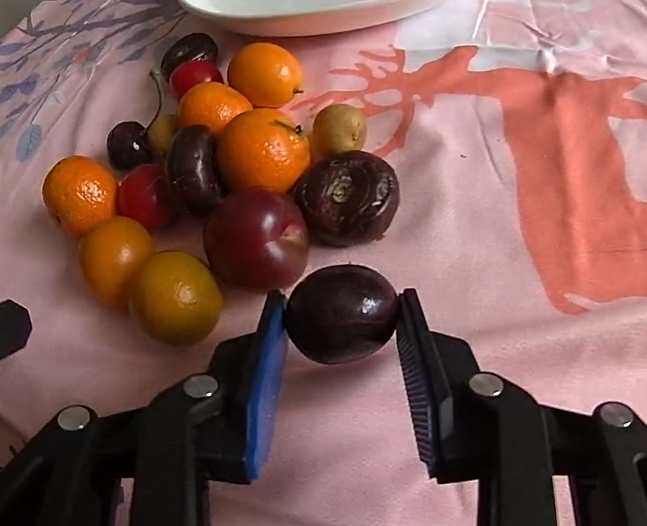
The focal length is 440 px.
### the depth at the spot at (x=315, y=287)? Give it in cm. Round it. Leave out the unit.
12

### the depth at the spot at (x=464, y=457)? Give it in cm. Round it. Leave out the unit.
7

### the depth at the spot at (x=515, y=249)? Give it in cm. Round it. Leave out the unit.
16

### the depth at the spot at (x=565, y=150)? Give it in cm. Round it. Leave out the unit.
17

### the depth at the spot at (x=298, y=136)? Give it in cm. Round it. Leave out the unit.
17

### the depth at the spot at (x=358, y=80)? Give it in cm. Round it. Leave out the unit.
22

